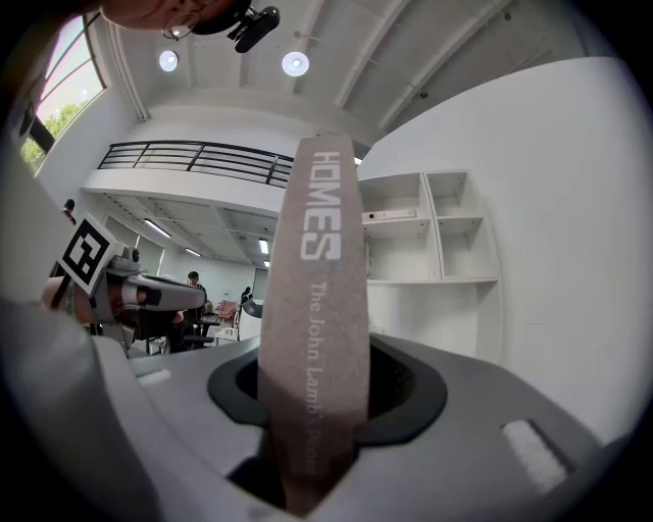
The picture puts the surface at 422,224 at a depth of 0.74m.
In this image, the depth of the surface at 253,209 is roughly 2.22m.
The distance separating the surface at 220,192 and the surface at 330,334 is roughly 2.77m.
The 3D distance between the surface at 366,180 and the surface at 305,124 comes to 3.44m.
